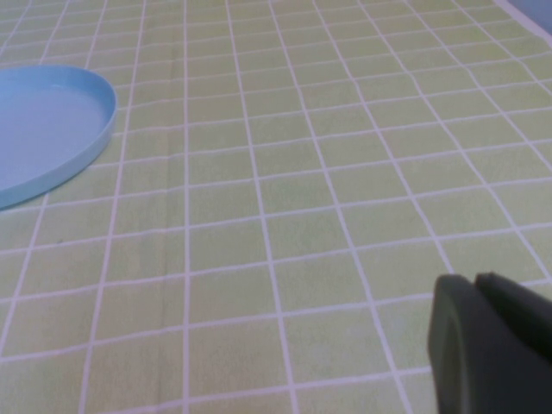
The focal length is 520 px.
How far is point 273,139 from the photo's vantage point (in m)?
0.404

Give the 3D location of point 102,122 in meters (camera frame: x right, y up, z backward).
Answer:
(-0.142, 0.079, -0.435)

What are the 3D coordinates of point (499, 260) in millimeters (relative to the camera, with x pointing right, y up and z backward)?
(127, -24, -298)

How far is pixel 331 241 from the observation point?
31.8 cm

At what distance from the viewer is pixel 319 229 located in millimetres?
327

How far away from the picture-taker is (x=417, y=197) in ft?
1.123

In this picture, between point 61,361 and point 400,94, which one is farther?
point 400,94

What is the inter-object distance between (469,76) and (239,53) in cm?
21.7

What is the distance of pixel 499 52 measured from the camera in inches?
19.08

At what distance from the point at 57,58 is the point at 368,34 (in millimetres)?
317

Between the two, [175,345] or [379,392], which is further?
[175,345]

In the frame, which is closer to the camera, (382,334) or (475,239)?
(382,334)

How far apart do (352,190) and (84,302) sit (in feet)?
0.595

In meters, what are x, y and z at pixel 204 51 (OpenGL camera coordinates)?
(-0.070, 0.168, -0.529)

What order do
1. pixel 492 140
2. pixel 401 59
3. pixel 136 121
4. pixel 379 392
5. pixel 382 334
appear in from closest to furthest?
1. pixel 379 392
2. pixel 382 334
3. pixel 492 140
4. pixel 136 121
5. pixel 401 59

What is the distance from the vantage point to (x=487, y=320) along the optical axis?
0.095 m

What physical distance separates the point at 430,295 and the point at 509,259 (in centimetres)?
5.4

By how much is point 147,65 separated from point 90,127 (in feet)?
0.367

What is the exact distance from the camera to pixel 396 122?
1.346ft

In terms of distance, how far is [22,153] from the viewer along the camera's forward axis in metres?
0.410

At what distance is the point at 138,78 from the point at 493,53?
0.330m

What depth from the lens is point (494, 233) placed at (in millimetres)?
315

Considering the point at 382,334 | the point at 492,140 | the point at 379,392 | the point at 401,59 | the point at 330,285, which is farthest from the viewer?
the point at 401,59
